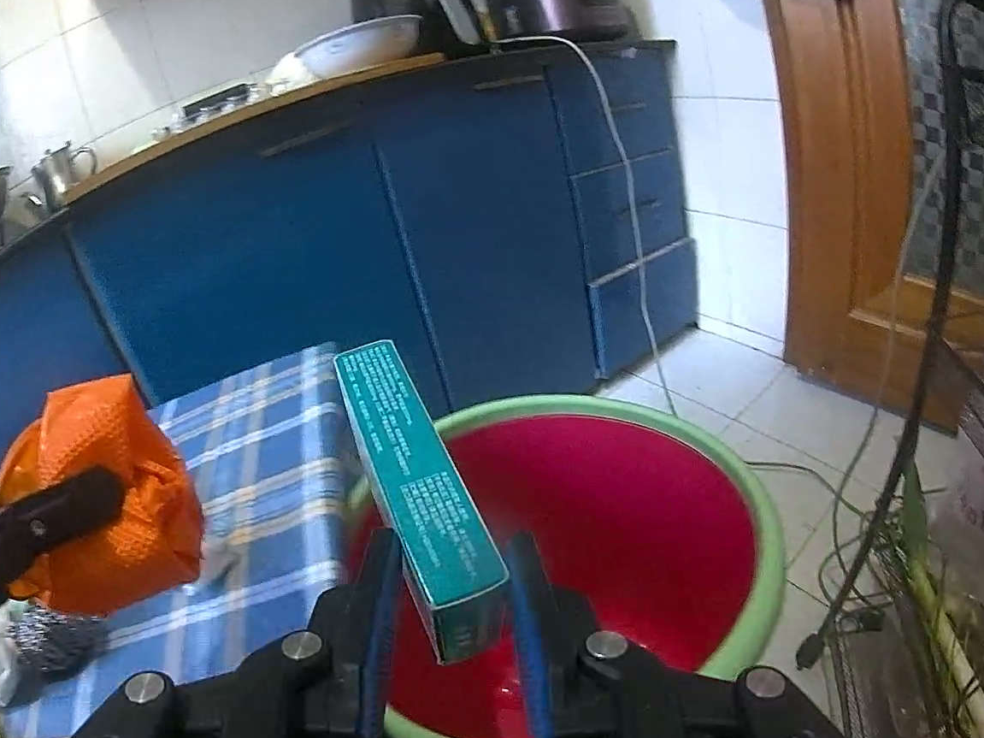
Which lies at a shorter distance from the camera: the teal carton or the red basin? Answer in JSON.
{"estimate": "teal carton"}

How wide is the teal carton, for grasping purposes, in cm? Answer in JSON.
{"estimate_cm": 2.1}

